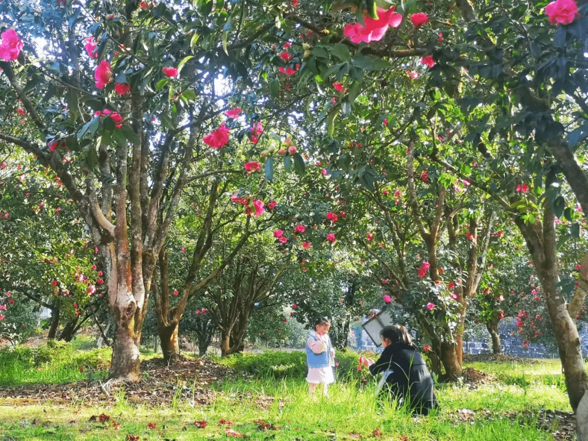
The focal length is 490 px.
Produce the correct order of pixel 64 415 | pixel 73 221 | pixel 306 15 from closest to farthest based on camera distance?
pixel 306 15, pixel 64 415, pixel 73 221

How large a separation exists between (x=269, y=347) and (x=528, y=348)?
43.8 feet

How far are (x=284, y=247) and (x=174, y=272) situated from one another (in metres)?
5.33

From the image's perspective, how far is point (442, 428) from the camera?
3.81 meters

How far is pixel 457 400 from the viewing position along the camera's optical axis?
5.67 m

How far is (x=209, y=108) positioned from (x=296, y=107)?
287cm

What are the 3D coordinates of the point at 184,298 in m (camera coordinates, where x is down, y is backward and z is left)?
(1.37, -8.53, 1.92)

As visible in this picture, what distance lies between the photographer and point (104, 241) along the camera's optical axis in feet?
19.8

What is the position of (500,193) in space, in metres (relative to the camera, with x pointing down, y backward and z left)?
(-0.31, -5.66, -2.40)

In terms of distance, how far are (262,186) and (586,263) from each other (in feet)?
10.2

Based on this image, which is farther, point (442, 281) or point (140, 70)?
point (442, 281)

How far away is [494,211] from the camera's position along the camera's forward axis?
22.6ft

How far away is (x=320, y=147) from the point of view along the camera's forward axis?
13.4ft

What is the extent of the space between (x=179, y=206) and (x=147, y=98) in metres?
7.80

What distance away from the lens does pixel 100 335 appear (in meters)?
18.9

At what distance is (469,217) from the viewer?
8.36m

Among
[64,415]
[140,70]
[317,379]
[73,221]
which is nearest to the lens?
[140,70]

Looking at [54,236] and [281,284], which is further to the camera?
[281,284]

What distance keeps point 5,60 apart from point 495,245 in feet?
27.9

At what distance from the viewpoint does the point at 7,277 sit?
10250 millimetres

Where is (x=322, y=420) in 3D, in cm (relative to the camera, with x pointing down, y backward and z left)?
(167, -409, -23)

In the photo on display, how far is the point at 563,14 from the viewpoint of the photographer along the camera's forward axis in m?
2.00

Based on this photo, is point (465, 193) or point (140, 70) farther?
point (465, 193)
